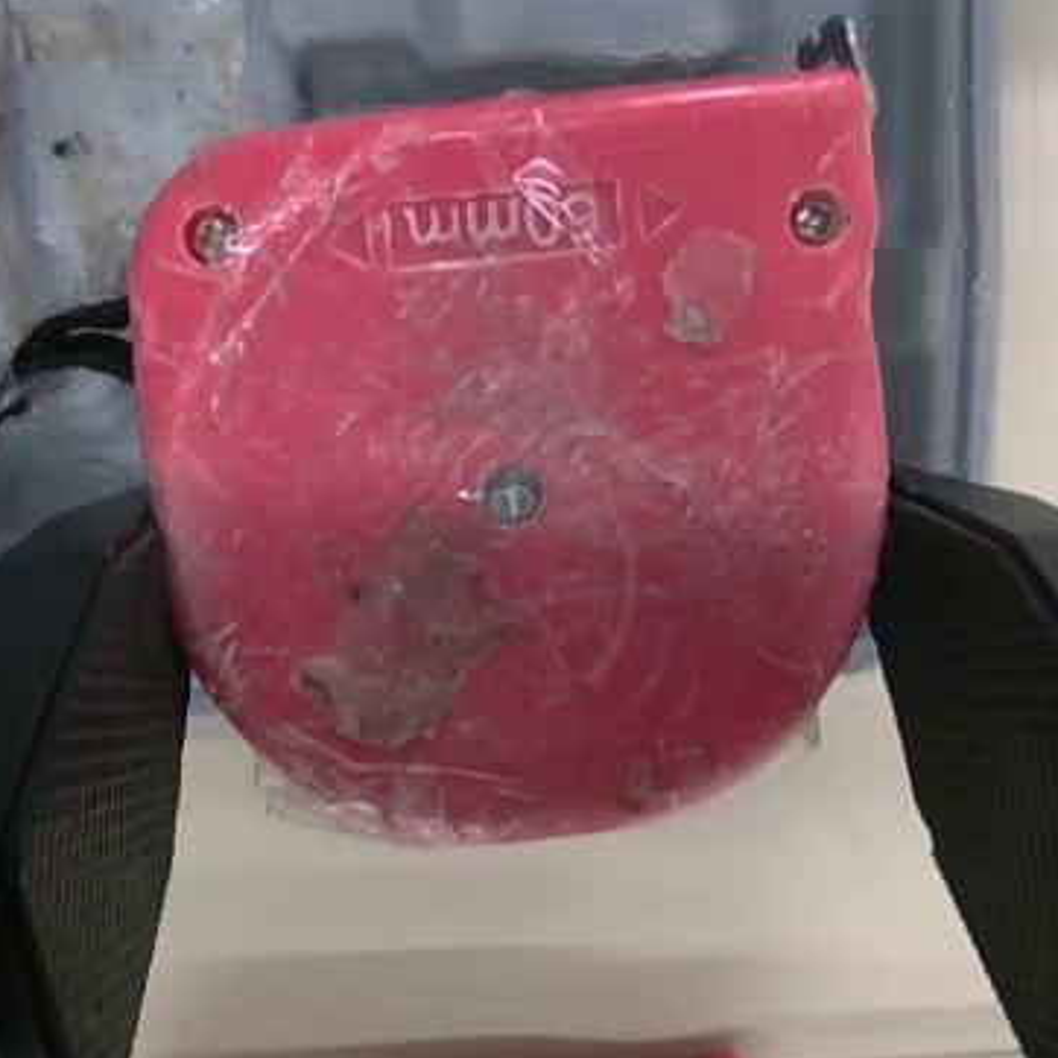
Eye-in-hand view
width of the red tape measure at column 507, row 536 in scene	56 mm
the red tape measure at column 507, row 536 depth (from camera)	86 mm
